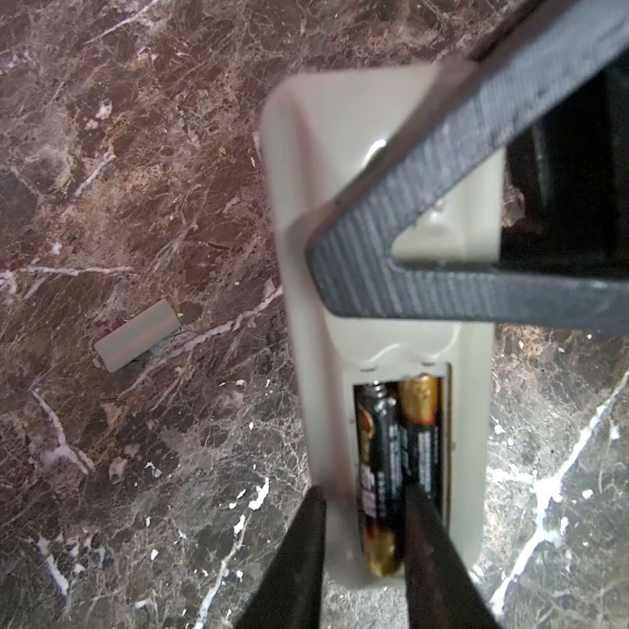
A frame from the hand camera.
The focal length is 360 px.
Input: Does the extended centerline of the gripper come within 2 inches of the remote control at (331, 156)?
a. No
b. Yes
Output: a.
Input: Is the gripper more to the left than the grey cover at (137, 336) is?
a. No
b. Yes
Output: a.
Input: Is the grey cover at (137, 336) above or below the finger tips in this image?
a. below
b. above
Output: b.
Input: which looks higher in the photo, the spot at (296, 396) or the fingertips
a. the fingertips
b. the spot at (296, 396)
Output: b.
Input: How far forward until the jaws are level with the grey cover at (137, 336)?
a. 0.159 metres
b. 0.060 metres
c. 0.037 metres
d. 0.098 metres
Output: a.
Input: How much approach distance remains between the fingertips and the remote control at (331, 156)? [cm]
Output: 0.8 centimetres
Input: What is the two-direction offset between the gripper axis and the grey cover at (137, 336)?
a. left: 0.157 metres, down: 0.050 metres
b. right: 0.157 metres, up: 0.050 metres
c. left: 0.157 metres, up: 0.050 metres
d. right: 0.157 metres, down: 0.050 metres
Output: a.
